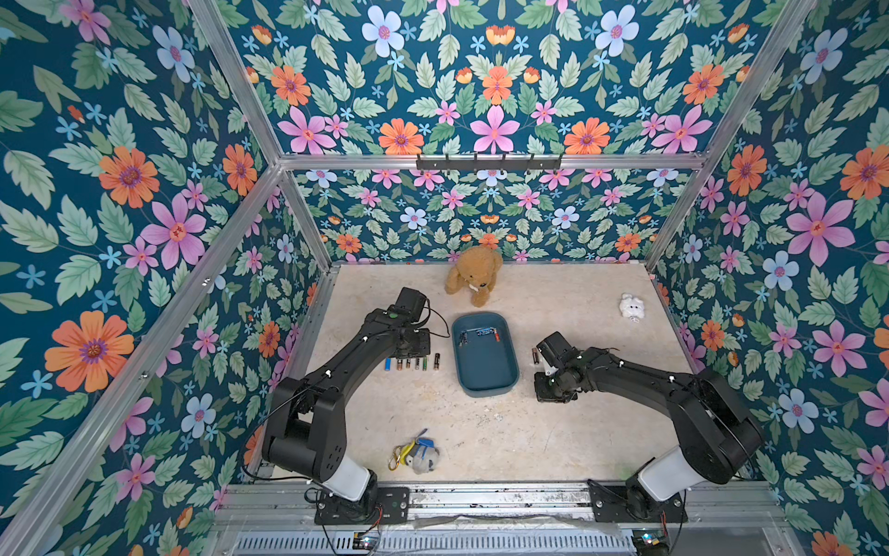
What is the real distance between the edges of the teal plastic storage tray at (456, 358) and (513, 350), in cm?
16.7
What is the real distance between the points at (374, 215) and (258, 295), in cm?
41.8
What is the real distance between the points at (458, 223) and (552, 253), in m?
0.363
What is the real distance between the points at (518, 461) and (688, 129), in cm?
96.0
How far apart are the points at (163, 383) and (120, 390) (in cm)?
11.9
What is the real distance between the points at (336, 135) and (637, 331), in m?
1.039
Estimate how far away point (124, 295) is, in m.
0.559
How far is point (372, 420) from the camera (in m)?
0.883
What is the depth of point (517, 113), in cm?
86.2
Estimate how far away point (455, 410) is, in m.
0.897
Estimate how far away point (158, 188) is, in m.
0.616
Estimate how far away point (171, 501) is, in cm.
64.3
